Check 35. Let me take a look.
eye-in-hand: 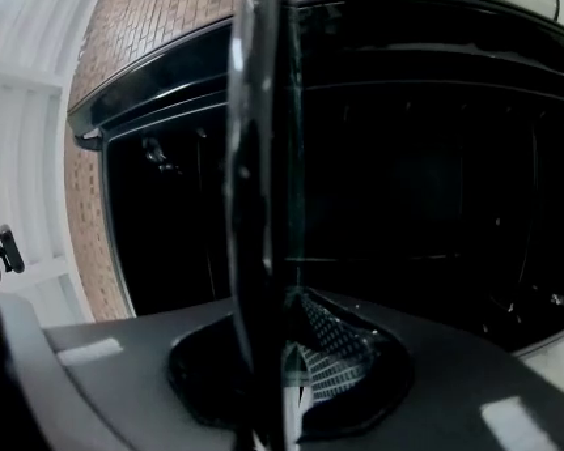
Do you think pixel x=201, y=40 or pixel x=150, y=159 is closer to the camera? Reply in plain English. It's pixel x=201, y=40.
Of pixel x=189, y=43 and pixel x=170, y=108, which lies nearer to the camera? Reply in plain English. Pixel x=189, y=43, I think.
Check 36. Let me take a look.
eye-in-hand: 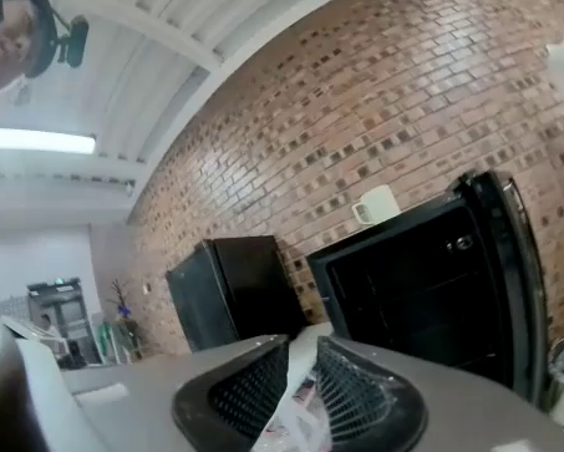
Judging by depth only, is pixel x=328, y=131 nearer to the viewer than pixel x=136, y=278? yes
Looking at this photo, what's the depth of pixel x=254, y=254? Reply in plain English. Close to 767 millimeters.
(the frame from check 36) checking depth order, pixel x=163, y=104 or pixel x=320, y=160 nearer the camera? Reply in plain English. I'd say pixel x=320, y=160.
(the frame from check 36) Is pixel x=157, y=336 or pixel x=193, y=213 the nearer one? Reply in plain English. Pixel x=193, y=213, it seems.
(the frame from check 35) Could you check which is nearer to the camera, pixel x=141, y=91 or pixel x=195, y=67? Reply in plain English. Pixel x=195, y=67 is in front.
